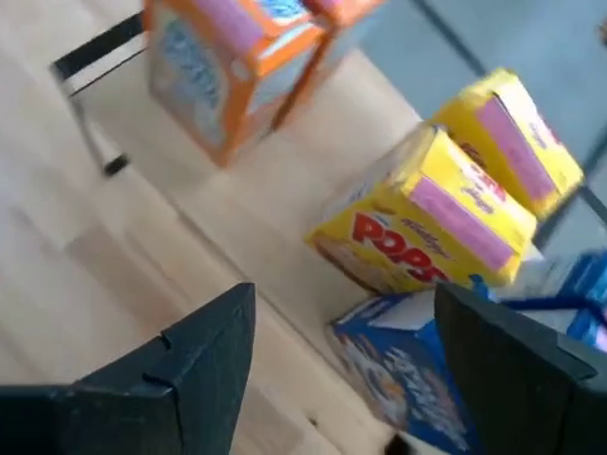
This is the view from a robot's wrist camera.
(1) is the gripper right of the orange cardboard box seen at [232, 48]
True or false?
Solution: true
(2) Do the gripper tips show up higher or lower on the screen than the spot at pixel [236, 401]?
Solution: higher
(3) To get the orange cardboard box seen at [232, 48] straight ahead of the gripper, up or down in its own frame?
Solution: up
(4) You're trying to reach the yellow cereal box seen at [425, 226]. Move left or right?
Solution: right
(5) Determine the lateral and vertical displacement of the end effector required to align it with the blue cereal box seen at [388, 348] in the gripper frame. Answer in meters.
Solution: right by 0.027 meters; down by 0.070 meters
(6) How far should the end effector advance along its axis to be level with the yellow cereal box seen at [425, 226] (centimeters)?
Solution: about 8.2 centimeters
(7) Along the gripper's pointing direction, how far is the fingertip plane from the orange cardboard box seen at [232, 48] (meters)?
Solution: about 0.087 meters
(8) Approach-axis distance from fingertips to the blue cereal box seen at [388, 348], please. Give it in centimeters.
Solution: about 7.2 centimeters
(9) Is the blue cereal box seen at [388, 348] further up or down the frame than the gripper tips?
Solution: down
